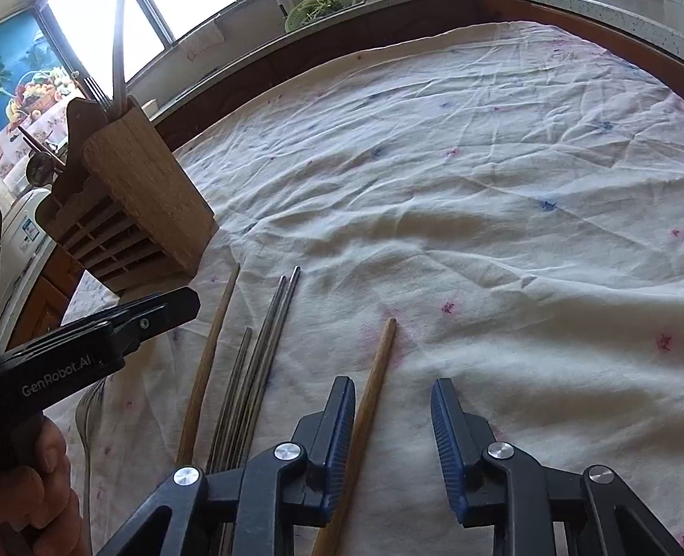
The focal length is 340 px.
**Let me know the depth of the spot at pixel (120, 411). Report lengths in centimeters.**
roughly 20 cm

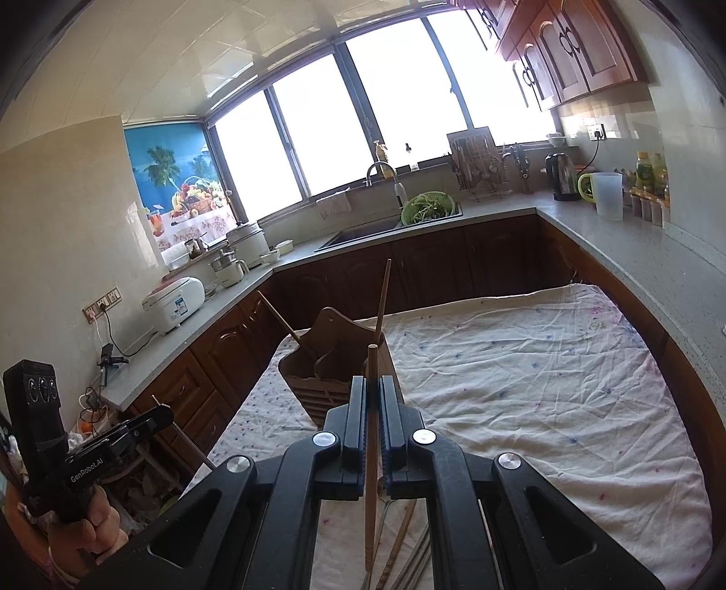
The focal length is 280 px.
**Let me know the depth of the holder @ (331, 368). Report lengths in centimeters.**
roughly 37 cm

